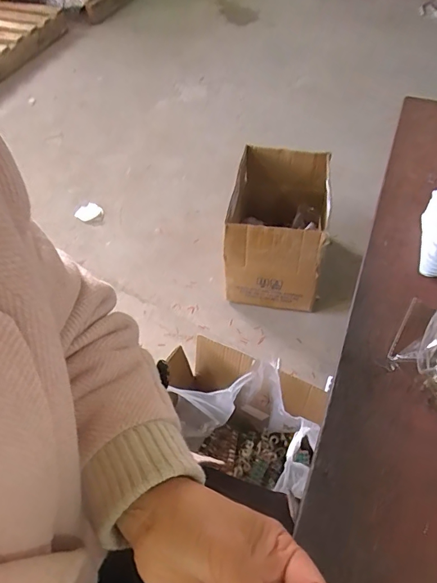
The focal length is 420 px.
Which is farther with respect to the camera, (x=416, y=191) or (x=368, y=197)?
(x=368, y=197)

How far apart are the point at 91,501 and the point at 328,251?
1.338 m

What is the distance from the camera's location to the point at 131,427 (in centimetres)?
29.3

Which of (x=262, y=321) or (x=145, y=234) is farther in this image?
(x=145, y=234)

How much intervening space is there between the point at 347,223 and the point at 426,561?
4.626ft

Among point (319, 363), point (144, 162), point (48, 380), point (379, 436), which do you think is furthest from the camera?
point (144, 162)

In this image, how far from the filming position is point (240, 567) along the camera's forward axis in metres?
0.213

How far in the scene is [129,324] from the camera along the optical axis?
37.7 centimetres

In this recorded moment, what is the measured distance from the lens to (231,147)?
1.799 m

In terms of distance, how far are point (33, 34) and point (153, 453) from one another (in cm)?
277.2

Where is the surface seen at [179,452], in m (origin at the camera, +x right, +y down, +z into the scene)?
(-0.027, 0.112, 0.285)

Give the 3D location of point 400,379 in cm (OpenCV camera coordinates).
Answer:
(16.0, 7.7, 35.1)

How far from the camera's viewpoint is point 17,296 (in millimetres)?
233

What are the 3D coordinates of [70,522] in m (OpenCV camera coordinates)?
(-0.097, 0.151, 0.270)

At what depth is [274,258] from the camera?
1138mm

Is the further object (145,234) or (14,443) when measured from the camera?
(145,234)

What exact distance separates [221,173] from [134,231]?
428mm

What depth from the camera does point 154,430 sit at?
0.966 feet

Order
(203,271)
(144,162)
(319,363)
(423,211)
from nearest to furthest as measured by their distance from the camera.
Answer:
1. (423,211)
2. (319,363)
3. (203,271)
4. (144,162)

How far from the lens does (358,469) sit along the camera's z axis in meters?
0.302

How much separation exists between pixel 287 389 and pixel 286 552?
613 mm

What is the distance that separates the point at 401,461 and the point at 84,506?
0.234 meters

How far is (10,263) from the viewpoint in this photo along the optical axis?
23.0 centimetres
